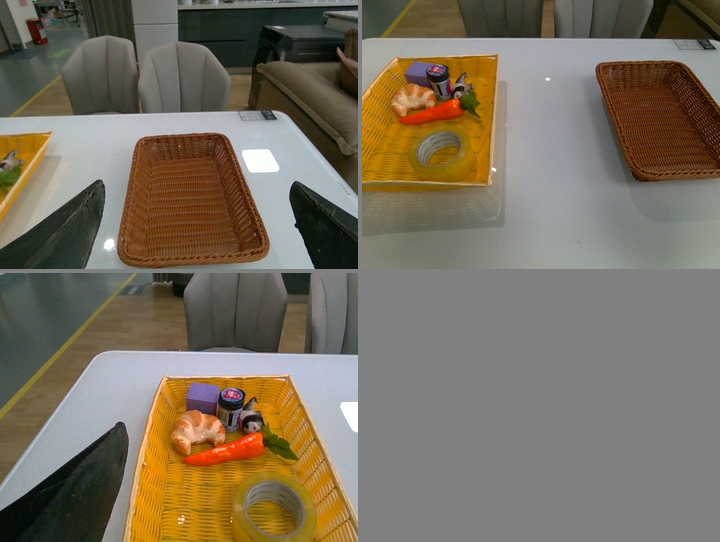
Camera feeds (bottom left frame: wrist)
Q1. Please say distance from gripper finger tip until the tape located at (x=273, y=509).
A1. approximately 39.4cm

